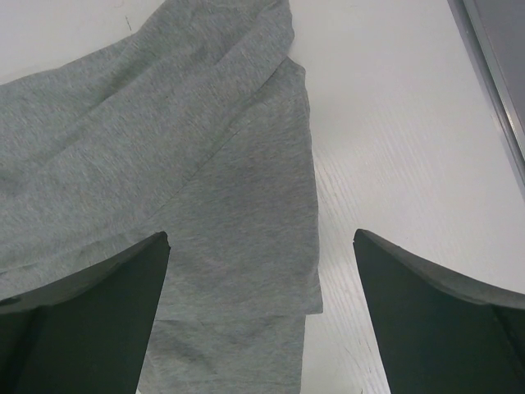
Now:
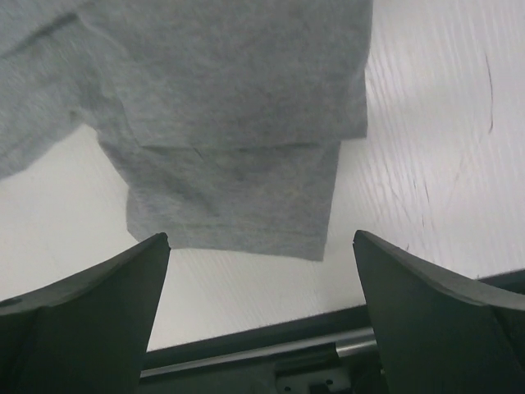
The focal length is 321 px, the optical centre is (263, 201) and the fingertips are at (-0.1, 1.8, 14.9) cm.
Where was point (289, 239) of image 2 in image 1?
[272, 389]
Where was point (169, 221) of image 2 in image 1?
[176, 380]
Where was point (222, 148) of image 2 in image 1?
[221, 321]
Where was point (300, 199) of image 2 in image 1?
[279, 356]
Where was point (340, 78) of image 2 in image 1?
[301, 274]
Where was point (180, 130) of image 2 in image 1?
[191, 310]
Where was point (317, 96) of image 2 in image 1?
[288, 285]
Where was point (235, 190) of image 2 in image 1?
[229, 351]
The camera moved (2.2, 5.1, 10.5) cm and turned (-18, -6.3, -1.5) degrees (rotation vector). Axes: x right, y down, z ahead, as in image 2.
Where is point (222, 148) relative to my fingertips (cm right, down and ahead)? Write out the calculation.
In image 1: (221, 321)
Lens distortion: small
Corrected for the turn = (221, 321) rotated by (18, 6.3, 1.5) degrees = (257, 214)
Parallax in y = 214 − 148 = 66 px
Pixels from centre = 214 − 201 = 13 px
Depth = (focal length × move down − pixels from centre × move ahead) / parallax = (321 × 5.1 − 13 × 10.5) / 66 = (1637.1 − 136.5) / 66 = 1500.6 / 66 = 22.7 cm
Right of the camera = (x − centre x) × depth / focal length = (222 − 263) × 22.7 / 321 = -2.9 cm
Down from the camera = (y − centre y) × depth / focal length = (148 − 201) × 22.7 / 321 = -3.7 cm
From the fingertips = (right, down, depth) − fingertips = (-2.9, -3.7, 22.7) − (-0.1, 1.8, 14.9) = (-2.8, -5.5, 7.8) cm
If I closed now, would that point be between the fingertips? no
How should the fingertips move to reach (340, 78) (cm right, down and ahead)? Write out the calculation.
In image 1: (301, 274)
Lens distortion: small
Corrected for the turn = (301, 274) rotated by (18, 6.3, 1.5) degrees = (336, 174)
Parallax in y = 174 − 78 = 96 px
Pixels from centre = 174 − 201 = -27 px
Depth = (focal length × move down − pixels from centre × move ahead) / parallax = (321 × 5.1 − (-27) × 10.5) / 96 = (1637.1 − (-283.5)) / 96 = 1920.6 / 96 = 20.0 cm
Right of the camera = (x − centre x) × depth / focal length = (340 − 263) × 20.0 / 321 = 4.8 cm
Down from the camera = (y − centre y) × depth / focal length = (78 − 201) × 20.0 / 321 = -7.7 cm
From the fingertips = (right, down, depth) − fingertips = (4.8, -7.7, 20.0) − (-0.1, 1.8, 14.9) = (4.9, -9.5, 5.1) cm
If I closed now, would that point be between the fingertips? no
